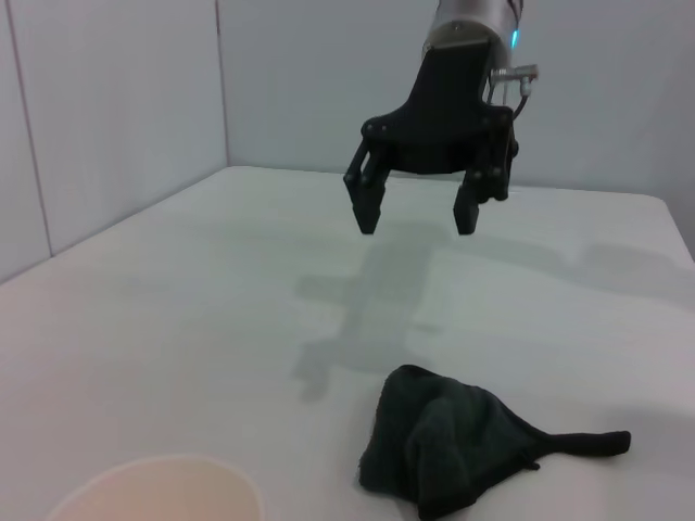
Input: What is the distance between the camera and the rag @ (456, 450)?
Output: Close to 13.4 in.
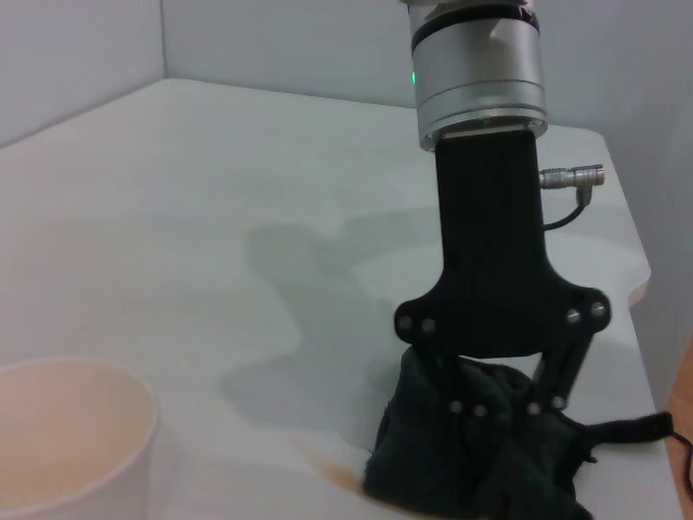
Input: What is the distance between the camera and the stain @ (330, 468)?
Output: Close to 12.2 in.
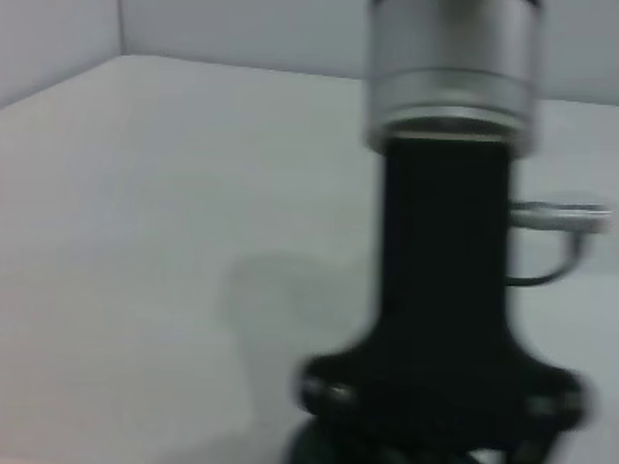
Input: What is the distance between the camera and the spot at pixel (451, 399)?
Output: Close to 11.6 in.
